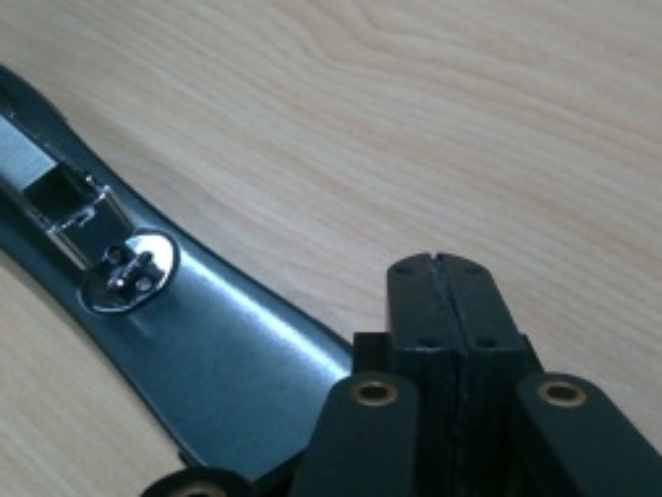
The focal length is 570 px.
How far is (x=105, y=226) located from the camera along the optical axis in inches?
6.03

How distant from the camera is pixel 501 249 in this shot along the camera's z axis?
17.7 centimetres

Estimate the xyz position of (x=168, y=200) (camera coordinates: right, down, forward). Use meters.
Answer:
(-0.055, -0.017, 0.203)

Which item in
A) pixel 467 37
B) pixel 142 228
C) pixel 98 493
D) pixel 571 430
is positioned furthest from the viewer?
pixel 467 37

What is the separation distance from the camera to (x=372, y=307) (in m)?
0.17

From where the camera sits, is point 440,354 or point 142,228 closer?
point 440,354

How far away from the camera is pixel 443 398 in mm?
72

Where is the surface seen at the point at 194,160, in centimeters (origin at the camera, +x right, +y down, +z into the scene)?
(-4.8, -3.1, 21.1)

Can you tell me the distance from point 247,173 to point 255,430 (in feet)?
0.31

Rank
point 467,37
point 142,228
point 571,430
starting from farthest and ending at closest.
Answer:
point 467,37, point 142,228, point 571,430

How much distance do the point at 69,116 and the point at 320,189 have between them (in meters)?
0.11

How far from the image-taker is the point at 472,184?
0.19 meters

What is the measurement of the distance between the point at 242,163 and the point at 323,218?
1.54 inches

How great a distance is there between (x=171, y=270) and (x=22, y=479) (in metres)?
0.07

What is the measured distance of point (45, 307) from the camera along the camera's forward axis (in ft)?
0.61

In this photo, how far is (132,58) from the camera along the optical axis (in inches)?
9.60

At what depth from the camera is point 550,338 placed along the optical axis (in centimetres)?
16.0

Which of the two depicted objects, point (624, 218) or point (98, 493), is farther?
point (624, 218)

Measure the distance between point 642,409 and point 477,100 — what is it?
0.12m

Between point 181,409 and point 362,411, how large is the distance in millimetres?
97

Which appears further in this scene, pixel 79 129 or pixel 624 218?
pixel 79 129

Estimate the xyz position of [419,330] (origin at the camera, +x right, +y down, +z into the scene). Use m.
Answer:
(0.012, 0.011, 0.076)

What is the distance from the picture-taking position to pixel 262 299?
16.3 centimetres
